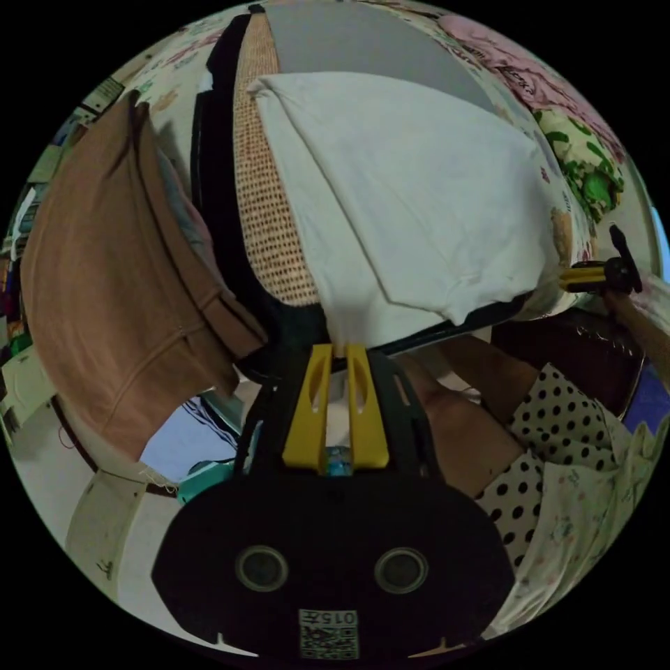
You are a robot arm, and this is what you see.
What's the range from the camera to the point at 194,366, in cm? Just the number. 16.4
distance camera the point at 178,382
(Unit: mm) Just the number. 175
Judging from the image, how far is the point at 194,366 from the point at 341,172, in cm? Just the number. 29.3
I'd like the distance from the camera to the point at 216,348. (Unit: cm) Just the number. 16.3
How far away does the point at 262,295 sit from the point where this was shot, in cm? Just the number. 24.1
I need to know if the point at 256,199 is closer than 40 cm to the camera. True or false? true
